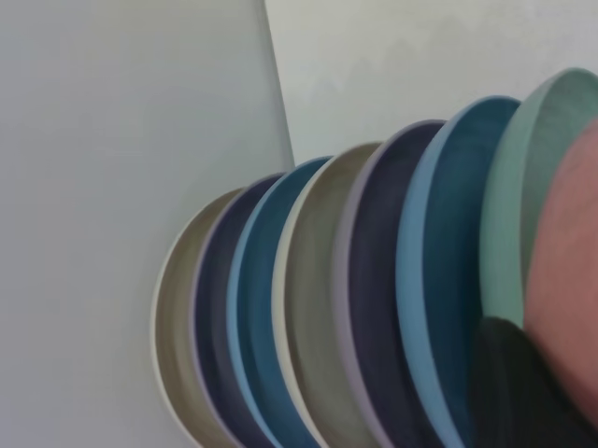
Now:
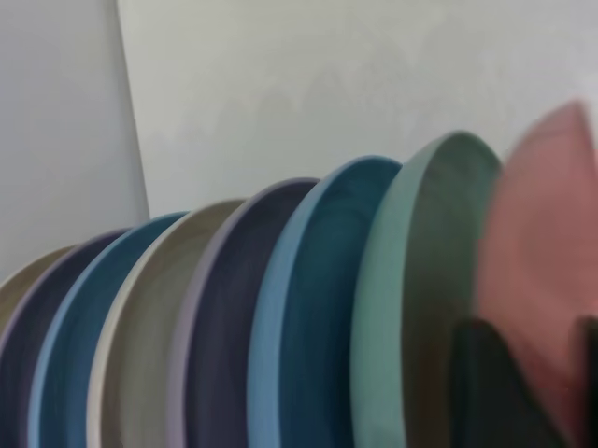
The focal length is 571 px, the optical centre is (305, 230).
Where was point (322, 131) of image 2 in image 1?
[471, 82]
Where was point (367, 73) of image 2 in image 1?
[516, 24]
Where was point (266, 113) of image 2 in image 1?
[415, 70]
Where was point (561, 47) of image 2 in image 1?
out of view
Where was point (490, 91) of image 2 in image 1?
out of view
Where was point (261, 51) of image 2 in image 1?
[410, 13]
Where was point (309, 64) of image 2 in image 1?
[458, 21]
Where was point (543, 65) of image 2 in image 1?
out of view
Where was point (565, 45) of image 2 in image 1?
out of view
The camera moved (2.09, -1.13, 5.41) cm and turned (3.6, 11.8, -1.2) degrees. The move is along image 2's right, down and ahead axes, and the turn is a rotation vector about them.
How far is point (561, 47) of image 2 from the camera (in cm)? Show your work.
In image 1: out of view, so can't triangulate
Estimated depth ~ 27.8 cm
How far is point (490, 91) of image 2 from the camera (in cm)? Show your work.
In image 1: out of view, so can't triangulate
Estimated depth ~ 29.8 cm
